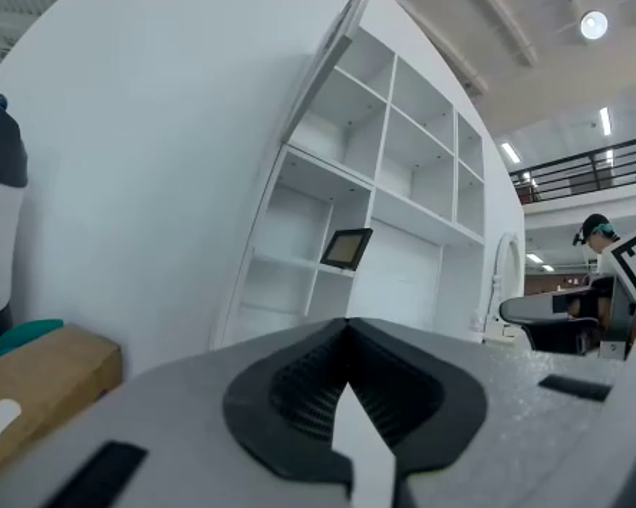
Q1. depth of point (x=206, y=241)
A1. 623 mm or so.

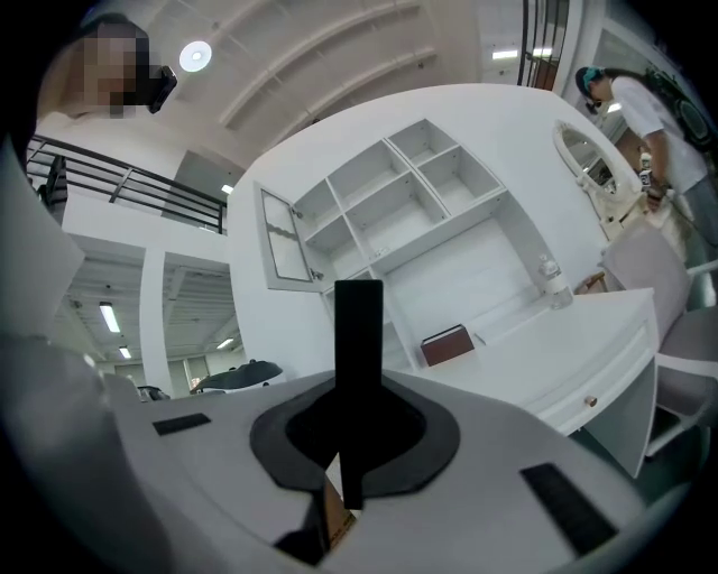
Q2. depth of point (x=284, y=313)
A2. 1290 mm or so.

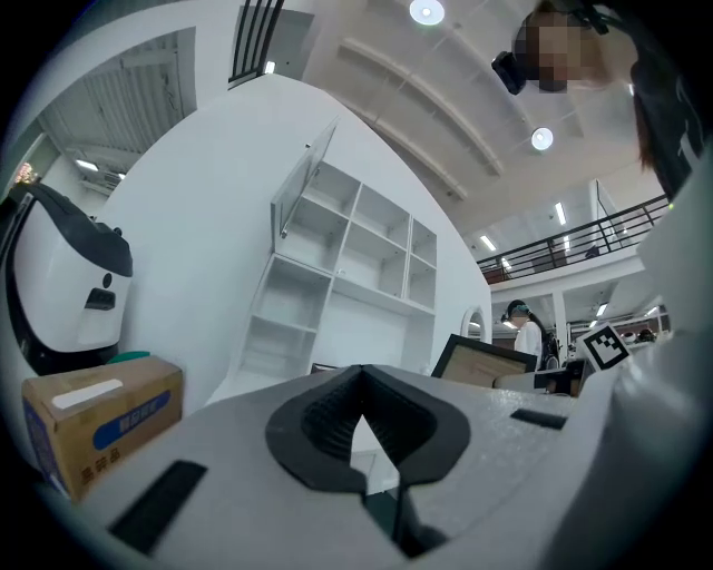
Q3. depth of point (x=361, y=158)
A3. 1311 mm or so.

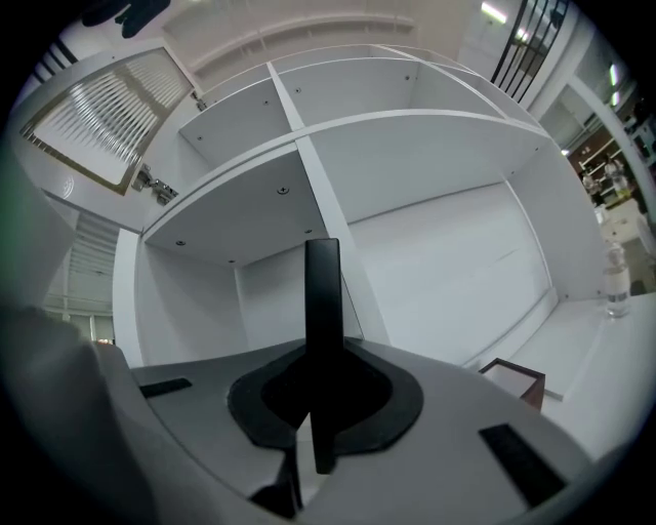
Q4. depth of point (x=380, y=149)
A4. 173 mm or so.

